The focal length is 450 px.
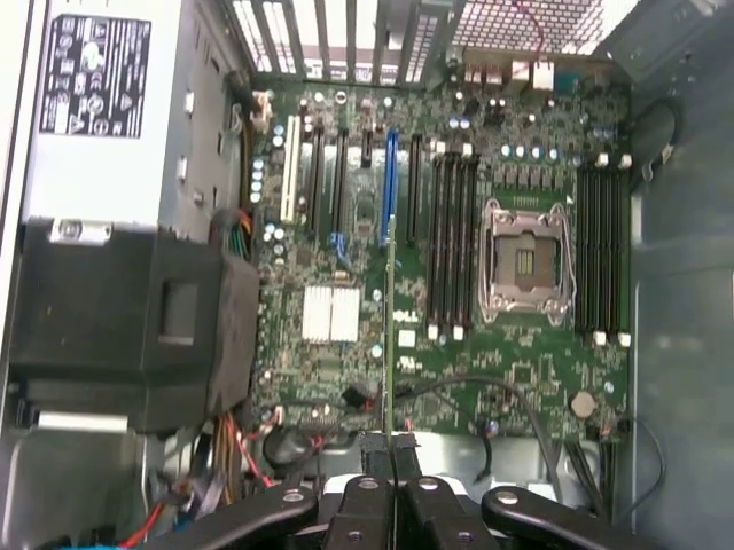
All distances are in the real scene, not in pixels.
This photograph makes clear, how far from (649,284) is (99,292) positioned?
382 mm

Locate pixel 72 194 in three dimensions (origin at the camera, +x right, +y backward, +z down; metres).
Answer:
(-0.146, -0.223, -0.043)

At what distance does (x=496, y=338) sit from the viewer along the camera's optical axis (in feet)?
1.22

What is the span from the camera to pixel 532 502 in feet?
0.33

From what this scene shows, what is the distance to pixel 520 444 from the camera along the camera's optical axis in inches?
14.59

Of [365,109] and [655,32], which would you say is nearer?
[655,32]

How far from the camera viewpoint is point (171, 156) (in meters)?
0.24

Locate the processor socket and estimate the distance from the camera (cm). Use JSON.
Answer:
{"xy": [525, 261], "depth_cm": 37.5}

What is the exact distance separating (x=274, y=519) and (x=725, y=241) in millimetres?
324

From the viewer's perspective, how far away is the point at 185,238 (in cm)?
25.8

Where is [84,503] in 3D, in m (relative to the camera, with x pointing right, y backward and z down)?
(-0.184, -0.292, 0.146)

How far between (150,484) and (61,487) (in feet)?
0.28

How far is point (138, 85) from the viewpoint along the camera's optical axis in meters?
0.23

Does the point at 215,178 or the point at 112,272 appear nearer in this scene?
the point at 112,272

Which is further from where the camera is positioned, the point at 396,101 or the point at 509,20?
the point at 396,101

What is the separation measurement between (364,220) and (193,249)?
16.8 cm

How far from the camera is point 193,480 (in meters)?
0.24

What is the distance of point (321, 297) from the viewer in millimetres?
361

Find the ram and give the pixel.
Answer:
(390, 332)
